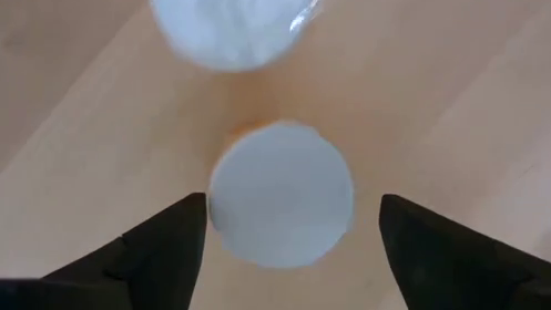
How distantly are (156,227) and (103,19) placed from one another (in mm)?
113

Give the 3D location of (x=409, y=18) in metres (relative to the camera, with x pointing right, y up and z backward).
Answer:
(0.062, 0.064, -0.169)

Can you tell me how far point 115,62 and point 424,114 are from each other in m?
0.146

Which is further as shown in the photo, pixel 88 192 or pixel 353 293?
pixel 353 293

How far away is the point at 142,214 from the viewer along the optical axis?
0.549 feet

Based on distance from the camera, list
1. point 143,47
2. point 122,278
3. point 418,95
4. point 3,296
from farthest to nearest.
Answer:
point 418,95 → point 143,47 → point 122,278 → point 3,296

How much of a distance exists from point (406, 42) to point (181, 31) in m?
0.116

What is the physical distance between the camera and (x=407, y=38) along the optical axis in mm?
170

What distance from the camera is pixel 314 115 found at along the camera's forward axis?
6.71 inches

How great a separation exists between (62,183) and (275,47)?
0.122m

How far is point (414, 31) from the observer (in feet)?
0.558

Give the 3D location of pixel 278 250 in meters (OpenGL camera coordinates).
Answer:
(0.001, -0.029, -0.110)

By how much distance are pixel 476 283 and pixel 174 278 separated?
0.206ft

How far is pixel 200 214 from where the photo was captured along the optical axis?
4.05 inches

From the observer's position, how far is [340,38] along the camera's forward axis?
16.6 cm

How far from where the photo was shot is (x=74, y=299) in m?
0.046

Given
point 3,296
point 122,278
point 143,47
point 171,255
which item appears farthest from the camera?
point 143,47

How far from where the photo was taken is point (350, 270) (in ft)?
0.612

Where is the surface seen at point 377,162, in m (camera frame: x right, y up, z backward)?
(0.050, -0.003, -0.178)

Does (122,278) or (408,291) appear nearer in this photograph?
(122,278)

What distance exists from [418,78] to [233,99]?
0.292 ft

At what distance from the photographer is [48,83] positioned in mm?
152

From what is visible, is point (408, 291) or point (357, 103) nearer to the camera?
point (408, 291)
